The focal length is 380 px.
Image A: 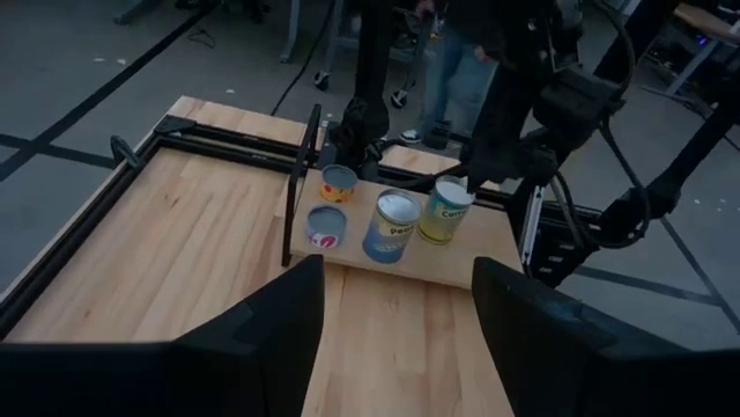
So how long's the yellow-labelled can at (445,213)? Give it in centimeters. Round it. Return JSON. {"result_cm": 11}
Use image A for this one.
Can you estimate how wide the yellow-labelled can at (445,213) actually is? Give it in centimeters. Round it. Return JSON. {"result_cm": 6}
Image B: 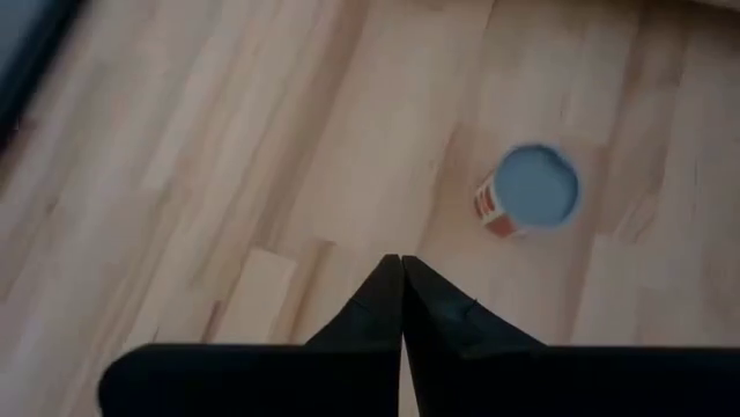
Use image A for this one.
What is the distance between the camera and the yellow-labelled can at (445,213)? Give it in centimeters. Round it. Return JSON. {"result_cm": 60}
